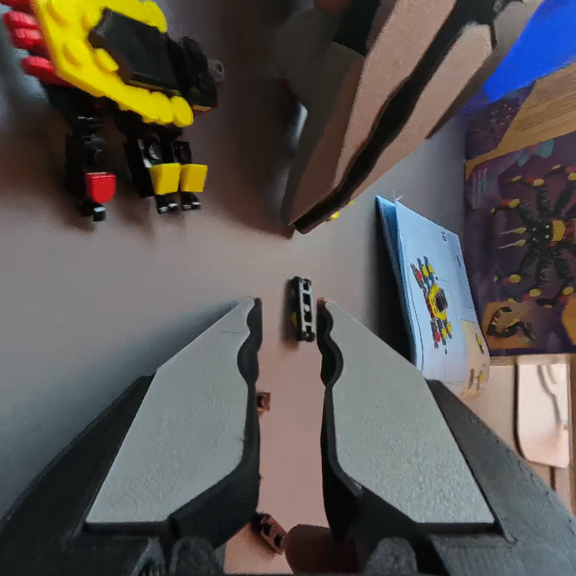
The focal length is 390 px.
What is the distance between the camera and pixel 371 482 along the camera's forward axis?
66mm

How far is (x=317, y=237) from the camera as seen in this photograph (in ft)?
0.628

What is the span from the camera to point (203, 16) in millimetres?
167

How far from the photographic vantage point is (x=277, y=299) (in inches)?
6.61

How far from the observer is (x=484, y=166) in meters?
0.309

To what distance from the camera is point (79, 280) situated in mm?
117

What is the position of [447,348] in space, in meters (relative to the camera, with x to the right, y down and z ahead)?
(0.093, 0.037, 0.223)

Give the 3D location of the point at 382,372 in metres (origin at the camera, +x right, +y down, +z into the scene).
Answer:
(0.024, 0.022, 0.095)

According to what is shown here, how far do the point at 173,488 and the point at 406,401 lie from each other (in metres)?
0.052

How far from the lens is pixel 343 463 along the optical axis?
70 mm

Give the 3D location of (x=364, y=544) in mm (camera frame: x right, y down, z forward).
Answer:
(15, 49, 67)

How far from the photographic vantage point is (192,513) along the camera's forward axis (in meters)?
0.060

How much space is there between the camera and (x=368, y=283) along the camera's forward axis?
0.214 m
